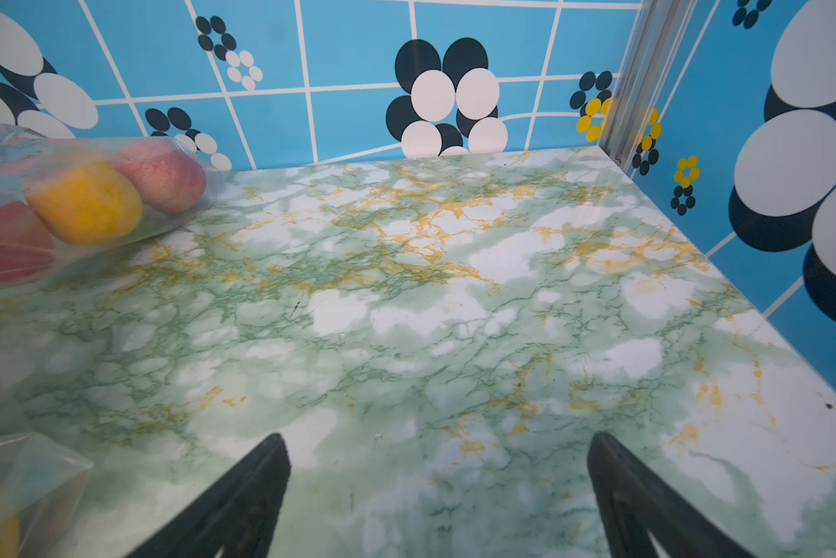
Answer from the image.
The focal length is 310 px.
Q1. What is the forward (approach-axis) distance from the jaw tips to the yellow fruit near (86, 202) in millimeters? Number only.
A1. 170

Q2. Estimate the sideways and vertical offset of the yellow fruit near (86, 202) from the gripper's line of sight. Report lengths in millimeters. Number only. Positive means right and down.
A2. [-265, -26]

